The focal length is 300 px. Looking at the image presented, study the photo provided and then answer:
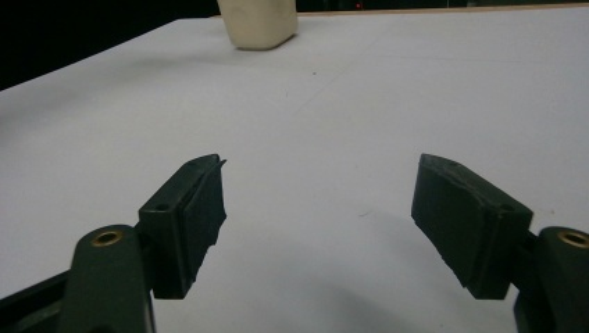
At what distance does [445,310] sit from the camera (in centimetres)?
11.7

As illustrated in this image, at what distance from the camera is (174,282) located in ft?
0.23

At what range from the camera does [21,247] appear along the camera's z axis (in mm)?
186

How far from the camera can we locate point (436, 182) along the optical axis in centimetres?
8.7

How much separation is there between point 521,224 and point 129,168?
0.24 meters

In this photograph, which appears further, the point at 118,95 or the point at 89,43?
the point at 89,43

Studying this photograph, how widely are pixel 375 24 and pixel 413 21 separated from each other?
0.155 ft

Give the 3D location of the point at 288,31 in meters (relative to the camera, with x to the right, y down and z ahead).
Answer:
(-0.008, -0.180, 0.401)

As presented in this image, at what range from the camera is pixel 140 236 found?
0.07 metres

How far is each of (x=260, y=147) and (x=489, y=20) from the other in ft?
1.03

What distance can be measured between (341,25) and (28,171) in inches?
15.58

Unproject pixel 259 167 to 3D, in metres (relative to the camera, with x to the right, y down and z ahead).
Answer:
(-0.024, 0.001, 0.206)

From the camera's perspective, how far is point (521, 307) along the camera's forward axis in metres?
0.07

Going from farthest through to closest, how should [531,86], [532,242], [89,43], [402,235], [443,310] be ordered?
[89,43] > [531,86] > [402,235] > [443,310] > [532,242]

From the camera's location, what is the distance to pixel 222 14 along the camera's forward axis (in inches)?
15.38

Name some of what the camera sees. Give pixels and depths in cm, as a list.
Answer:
- far-off cup (257, 24): 37.0 cm

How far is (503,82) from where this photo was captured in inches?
9.23

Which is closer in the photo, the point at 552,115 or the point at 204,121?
the point at 552,115
